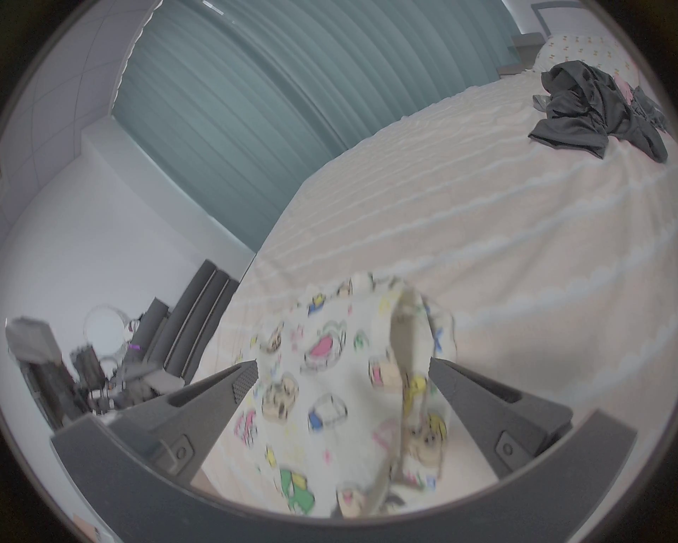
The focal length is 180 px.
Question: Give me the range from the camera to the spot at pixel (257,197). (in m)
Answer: approx. 1.66 m

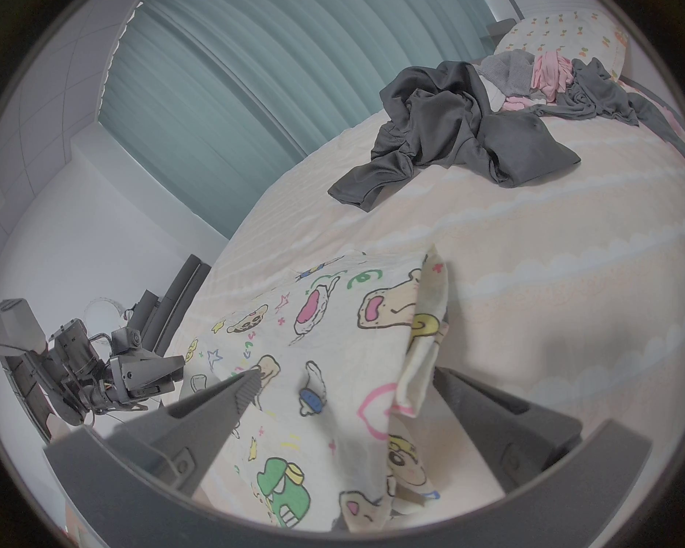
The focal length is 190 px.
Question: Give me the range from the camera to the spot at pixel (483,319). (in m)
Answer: approx. 0.10 m

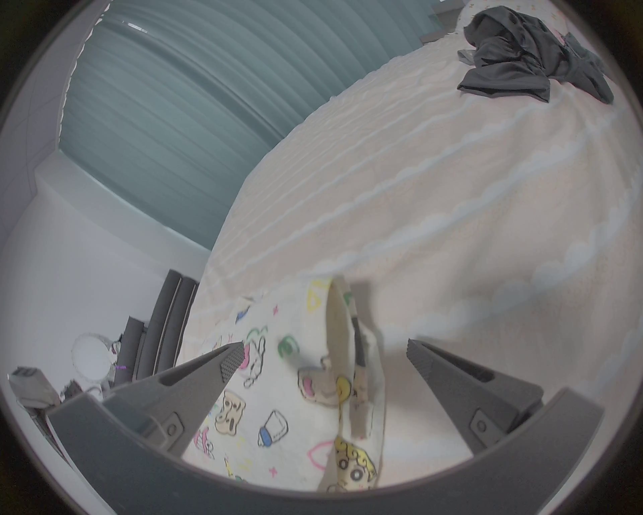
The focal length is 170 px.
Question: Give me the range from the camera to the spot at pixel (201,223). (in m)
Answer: approx. 1.71 m

